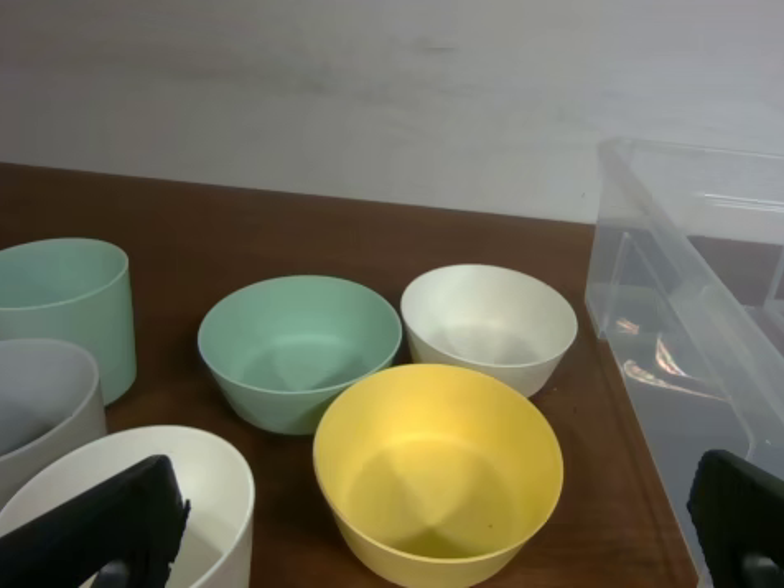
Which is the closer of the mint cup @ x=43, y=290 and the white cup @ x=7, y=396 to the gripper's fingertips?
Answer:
The white cup
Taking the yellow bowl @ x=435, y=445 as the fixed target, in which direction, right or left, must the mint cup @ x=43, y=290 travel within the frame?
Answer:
Right
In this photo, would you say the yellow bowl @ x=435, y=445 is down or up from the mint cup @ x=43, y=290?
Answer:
Down
